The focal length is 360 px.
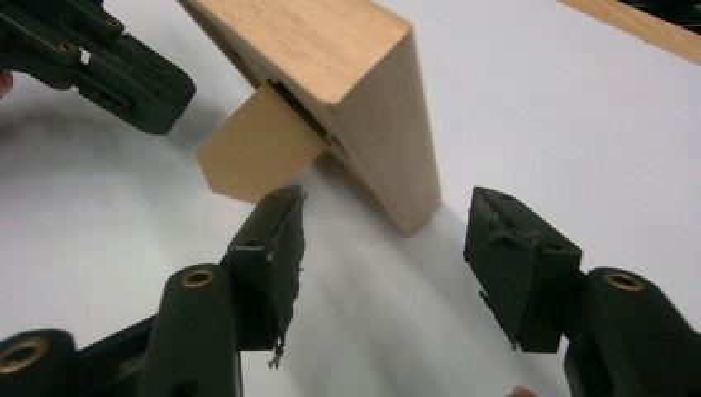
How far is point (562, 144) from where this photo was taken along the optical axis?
22.3cm

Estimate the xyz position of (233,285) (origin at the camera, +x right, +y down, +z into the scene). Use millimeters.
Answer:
(-23, 17, 71)

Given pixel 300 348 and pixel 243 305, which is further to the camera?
pixel 300 348

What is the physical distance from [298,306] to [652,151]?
9.13 inches

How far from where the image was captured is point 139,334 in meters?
0.062

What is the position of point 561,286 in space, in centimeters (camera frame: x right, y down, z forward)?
(4.4, 1.8, 7.4)

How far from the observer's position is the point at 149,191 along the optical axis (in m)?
0.200

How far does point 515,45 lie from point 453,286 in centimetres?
22.1

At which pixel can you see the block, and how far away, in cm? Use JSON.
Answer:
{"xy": [364, 91], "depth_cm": 8.4}

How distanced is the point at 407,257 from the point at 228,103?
0.159 meters

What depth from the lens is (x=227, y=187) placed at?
192 mm

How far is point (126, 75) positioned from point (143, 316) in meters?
0.109

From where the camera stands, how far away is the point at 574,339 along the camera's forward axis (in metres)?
0.070

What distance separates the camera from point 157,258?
176 mm

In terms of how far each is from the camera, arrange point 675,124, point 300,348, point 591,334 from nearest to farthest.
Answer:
point 591,334
point 300,348
point 675,124

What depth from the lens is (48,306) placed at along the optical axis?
0.161 meters

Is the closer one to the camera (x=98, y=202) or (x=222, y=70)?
(x=98, y=202)

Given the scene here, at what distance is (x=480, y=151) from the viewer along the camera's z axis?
220 millimetres
